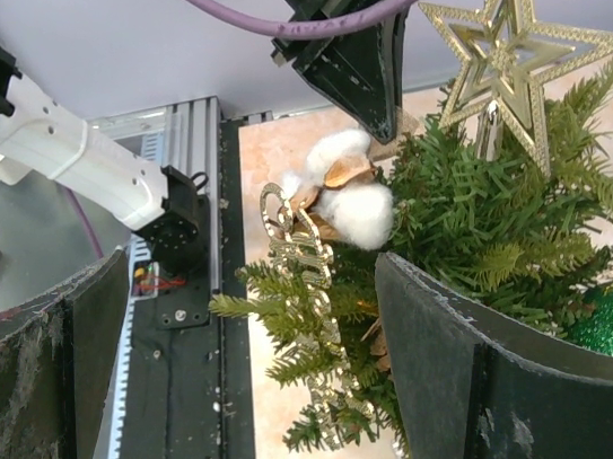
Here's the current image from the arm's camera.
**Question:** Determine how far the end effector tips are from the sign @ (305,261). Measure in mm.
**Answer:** About 93 mm.

